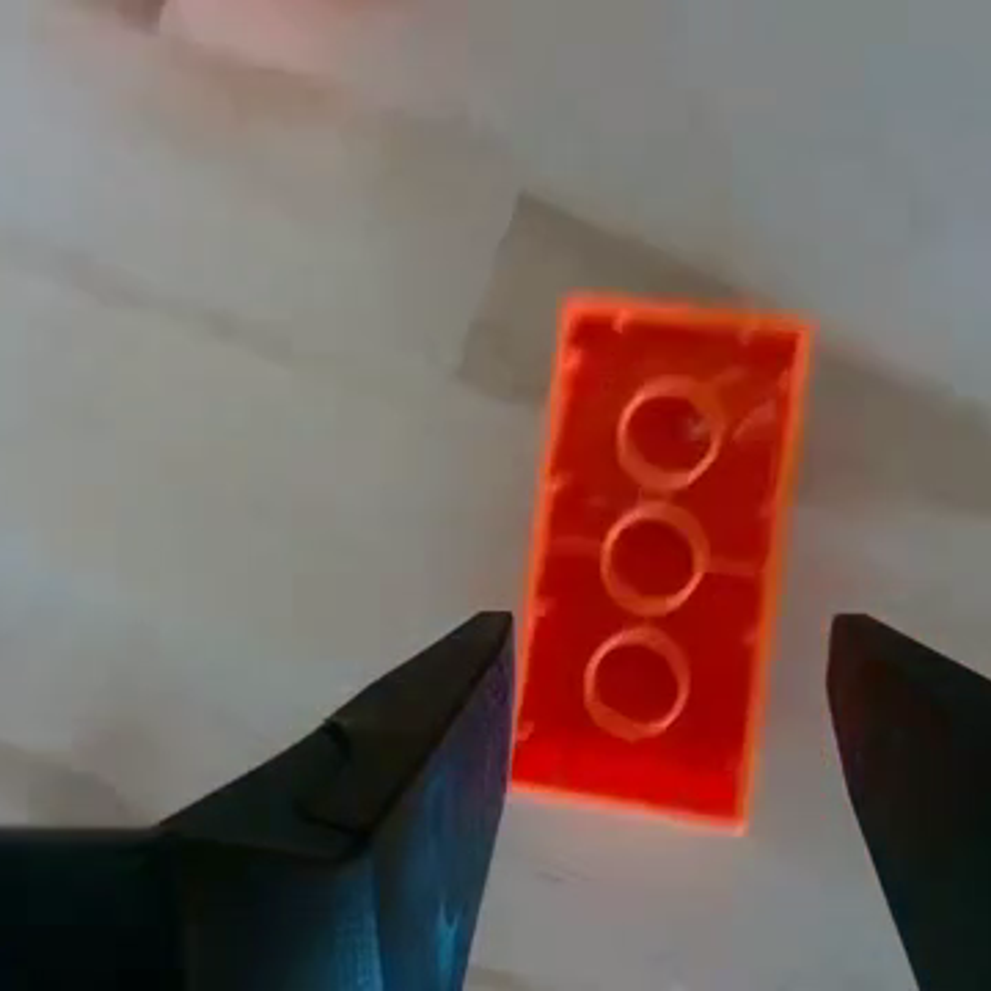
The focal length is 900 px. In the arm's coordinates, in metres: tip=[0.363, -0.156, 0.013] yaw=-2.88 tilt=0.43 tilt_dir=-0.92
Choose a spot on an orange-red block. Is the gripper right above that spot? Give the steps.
Orange-red block: at (659, 562)
Where the gripper would land: (692, 654)
Gap right in the image ≈ -0.005 m
Gap up in the image ≈ 0.012 m
Image right, in the arm's axes = (cos(yaw), sin(yaw)) = (cos(-2.88), sin(-2.88)) = (-0.966, -0.259)
Image up, in the arm's axes = (-sin(yaw), cos(yaw)) = (0.259, -0.966)
Move = gap right × image right + gap up × image up = -0.005 × (-0.966, -0.259) + 0.012 × (0.259, -0.966) = (0.008, -0.010) m
Target = tip + move = (0.363, -0.156) + (0.008, -0.010) = (0.371, -0.166) m
Distance to move = √(0.008² + (-0.010)²) = 0.013 m
Lined up (within 0.02 m)? 0.013 < 0.02, so yes
